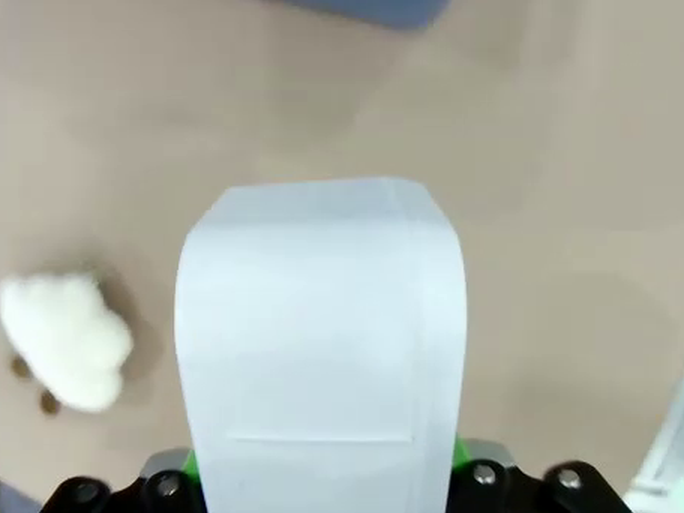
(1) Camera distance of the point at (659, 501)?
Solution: 473 millimetres
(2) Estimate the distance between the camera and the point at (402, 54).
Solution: 317 millimetres
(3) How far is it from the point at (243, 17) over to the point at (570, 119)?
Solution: 217 millimetres
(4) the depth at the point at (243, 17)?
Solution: 320 millimetres
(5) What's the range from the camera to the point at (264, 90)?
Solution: 324 millimetres
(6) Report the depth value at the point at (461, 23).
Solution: 314 millimetres
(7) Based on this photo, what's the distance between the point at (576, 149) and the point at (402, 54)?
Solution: 124 millimetres
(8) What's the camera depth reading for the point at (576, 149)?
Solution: 317 millimetres
